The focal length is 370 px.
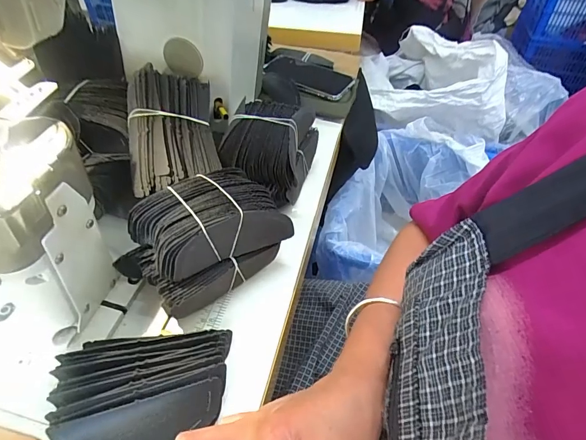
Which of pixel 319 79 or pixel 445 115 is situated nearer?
pixel 319 79

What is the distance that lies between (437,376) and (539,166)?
14.2 cm

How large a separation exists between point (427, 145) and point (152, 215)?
725 mm

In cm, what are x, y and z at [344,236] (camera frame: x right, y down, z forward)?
(9.6, 3.1, 67.6)

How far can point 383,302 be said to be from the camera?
31.8 centimetres

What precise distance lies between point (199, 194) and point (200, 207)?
0.020 m

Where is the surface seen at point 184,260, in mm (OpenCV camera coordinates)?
(-91, 34, 313)

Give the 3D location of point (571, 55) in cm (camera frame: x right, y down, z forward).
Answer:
(147.4, -86.8, 188.2)

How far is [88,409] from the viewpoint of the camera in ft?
0.929

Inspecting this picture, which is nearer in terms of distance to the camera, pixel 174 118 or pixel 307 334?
pixel 174 118

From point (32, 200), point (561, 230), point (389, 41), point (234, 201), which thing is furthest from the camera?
point (389, 41)

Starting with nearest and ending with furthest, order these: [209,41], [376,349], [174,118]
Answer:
[376,349] < [174,118] < [209,41]

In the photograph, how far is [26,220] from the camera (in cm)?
23.3

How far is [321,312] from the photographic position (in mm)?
562

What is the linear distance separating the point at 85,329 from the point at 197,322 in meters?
0.096

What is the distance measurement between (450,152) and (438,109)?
0.118m

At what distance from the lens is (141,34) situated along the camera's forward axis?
43.2cm

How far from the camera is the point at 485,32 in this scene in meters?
1.085

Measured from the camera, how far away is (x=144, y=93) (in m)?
0.382

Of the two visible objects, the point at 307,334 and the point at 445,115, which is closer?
the point at 307,334

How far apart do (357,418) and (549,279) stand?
0.451 ft

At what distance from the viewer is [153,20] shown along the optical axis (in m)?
0.423

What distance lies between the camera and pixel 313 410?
226 mm
